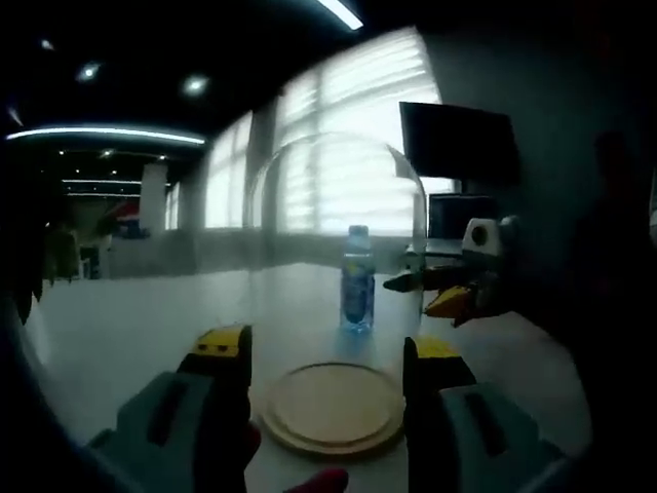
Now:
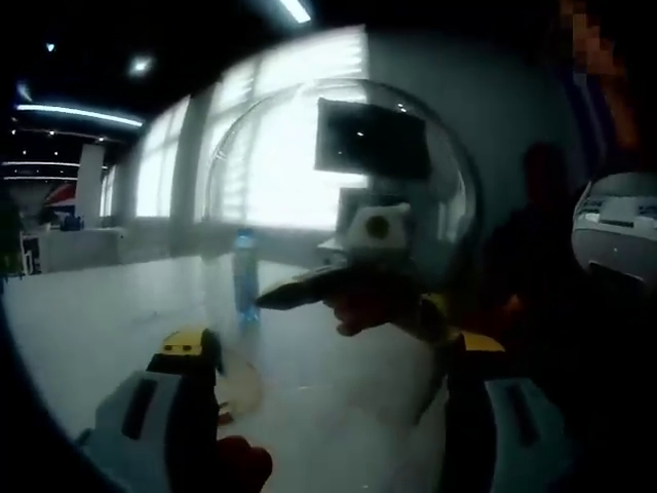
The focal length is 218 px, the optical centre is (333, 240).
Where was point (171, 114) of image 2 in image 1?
[235, 130]
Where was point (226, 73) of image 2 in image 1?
[287, 87]
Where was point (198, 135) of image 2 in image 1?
[266, 148]
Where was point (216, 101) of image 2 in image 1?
[281, 114]
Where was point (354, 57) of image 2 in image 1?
[414, 59]
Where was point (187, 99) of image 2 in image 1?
[249, 114]
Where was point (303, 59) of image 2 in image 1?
[362, 66]
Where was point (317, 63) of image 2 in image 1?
[378, 69]
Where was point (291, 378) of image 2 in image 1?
hidden
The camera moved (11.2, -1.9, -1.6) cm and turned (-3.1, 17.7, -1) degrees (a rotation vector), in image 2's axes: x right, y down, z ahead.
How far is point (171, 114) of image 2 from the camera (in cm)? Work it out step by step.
Match in image 1: (235, 130)
Lens distortion: too large to triangulate
Estimated depth ≈ 215.2 cm
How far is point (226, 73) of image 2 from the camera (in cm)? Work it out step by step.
Match in image 1: (287, 87)
Lens distortion: too large to triangulate
Estimated depth ≈ 174.8 cm
